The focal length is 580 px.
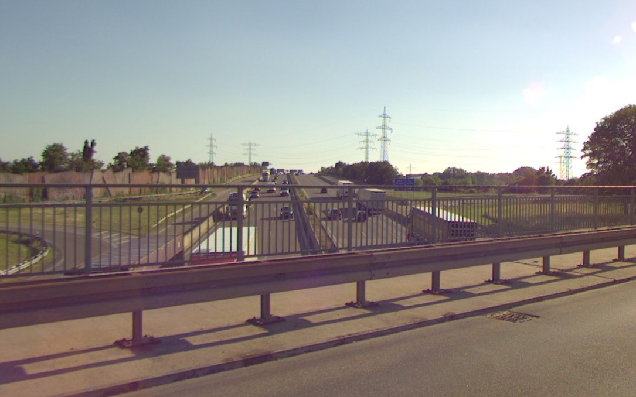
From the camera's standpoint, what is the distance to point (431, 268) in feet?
23.8

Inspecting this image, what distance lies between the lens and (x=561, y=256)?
36.0 ft

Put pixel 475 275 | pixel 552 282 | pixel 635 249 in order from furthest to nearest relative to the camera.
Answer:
pixel 635 249
pixel 475 275
pixel 552 282

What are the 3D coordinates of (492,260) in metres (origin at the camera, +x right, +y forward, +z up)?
(2.47, 7.92, -0.83)

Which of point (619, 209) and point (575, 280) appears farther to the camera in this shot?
point (619, 209)

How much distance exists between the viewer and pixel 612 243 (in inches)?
389

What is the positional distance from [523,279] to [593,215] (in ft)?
30.5

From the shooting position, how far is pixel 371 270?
21.9 ft

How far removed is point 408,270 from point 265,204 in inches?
148

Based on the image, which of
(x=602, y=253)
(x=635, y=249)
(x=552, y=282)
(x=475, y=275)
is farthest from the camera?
(x=635, y=249)

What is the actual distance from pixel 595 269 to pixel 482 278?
236 centimetres

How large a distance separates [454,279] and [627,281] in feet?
9.64

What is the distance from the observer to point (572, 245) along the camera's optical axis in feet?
30.0

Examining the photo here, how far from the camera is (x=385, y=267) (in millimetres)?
6835

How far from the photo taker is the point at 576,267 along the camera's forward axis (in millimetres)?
9755

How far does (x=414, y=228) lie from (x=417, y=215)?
0.27 meters

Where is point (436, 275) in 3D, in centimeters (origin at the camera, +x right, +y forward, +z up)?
(188, 889, -115)

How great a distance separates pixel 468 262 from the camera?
7656mm

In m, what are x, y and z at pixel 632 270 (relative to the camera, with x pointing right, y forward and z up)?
(5.41, 9.46, -1.19)

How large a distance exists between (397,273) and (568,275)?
12.2 feet

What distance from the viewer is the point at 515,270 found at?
31.0 ft

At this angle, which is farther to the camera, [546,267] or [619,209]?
[619,209]

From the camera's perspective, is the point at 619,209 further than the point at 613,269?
Yes
